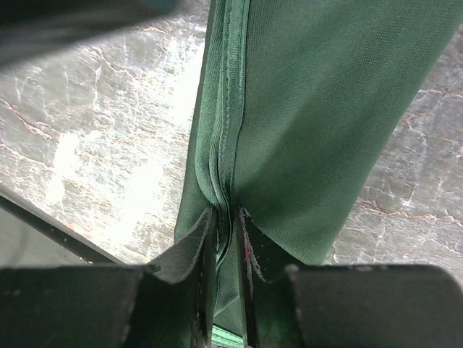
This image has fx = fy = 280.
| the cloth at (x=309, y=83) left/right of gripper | Right |
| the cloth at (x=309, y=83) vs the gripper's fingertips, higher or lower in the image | Higher |
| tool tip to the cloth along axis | 0.9 inches |
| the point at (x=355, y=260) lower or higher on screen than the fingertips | Lower |
